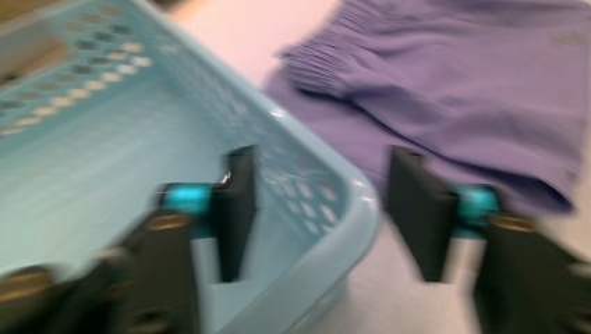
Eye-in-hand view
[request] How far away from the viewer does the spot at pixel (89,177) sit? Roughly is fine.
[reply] approx. 0.22 m
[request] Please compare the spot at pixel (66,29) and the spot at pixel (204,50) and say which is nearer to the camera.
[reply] the spot at pixel (204,50)
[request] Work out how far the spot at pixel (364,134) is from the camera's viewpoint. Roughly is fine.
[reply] approx. 0.19 m
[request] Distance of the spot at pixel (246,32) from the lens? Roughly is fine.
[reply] approx. 0.33 m
